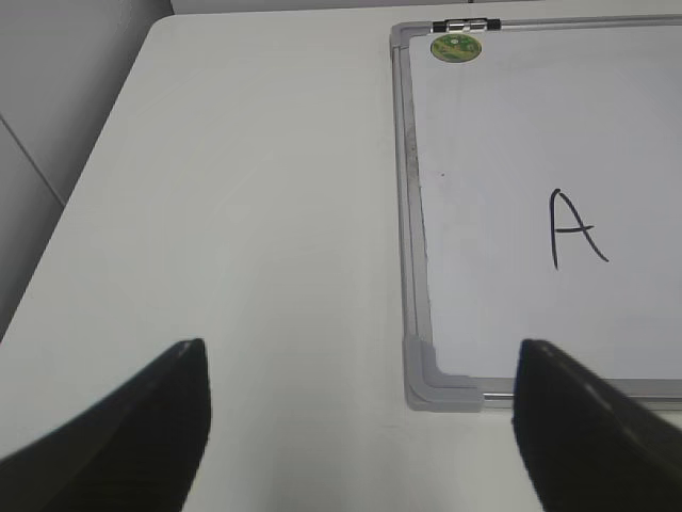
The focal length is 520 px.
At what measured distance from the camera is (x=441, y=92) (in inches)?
21.13

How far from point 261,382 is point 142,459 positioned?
0.927ft

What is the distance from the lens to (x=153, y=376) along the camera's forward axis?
9.9 centimetres

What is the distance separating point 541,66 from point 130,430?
1.863 feet

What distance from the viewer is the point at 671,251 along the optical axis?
1.311ft

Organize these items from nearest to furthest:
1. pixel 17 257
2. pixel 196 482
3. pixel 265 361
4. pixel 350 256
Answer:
1. pixel 196 482
2. pixel 265 361
3. pixel 350 256
4. pixel 17 257

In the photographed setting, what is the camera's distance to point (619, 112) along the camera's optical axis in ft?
1.640

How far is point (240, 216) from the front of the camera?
1.500ft

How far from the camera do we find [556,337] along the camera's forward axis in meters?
0.362

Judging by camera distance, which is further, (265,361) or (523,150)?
(523,150)

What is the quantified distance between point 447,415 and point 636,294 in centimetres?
16.5

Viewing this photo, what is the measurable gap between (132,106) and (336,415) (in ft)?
1.320

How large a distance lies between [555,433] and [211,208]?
0.403 meters

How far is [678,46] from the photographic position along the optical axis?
0.560 m

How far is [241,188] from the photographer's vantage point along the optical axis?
0.479 metres

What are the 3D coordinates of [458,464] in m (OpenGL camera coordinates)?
(0.072, -0.138, -0.323)

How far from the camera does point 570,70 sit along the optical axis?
545 mm

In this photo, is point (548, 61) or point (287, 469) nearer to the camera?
point (287, 469)

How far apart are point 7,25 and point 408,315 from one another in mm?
426

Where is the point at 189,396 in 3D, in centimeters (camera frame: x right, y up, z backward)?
(-3.1, -3.2, -10.7)

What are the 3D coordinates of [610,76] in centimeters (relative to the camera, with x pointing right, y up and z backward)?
(27.2, 16.4, -53.5)

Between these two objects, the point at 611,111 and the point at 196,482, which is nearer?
the point at 196,482

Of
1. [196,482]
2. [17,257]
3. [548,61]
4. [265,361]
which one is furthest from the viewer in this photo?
[548,61]
